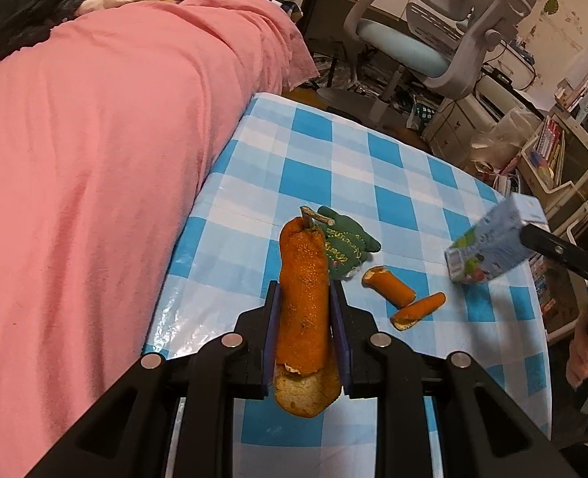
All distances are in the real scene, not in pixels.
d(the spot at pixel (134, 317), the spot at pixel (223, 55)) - 35 centimetres
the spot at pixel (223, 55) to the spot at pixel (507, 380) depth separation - 10 centimetres
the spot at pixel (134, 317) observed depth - 14 centimetres
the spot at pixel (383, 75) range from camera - 127 centimetres
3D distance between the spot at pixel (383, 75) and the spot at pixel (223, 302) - 156 centimetres
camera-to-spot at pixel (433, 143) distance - 124 centimetres
